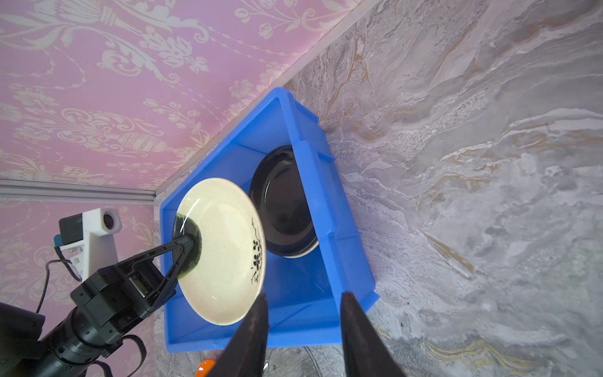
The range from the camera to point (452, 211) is 0.211 metres.
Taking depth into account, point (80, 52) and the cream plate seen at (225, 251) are 0.337 metres apart.
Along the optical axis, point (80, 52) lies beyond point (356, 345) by 0.234 metres.
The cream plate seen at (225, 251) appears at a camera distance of 0.255 metres.
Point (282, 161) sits 0.323 metres from the camera.
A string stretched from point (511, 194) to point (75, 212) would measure 0.966 metres.
